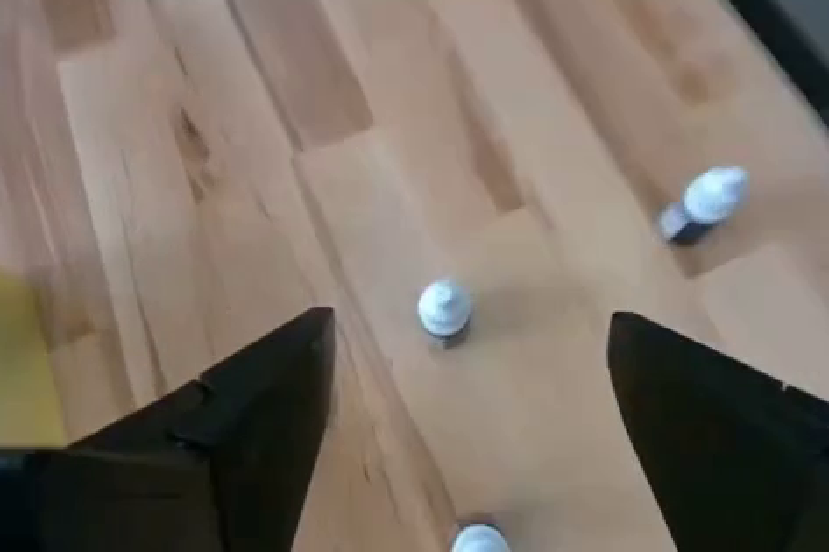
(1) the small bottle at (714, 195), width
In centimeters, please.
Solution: 1.7
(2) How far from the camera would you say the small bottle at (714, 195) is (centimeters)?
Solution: 20.1
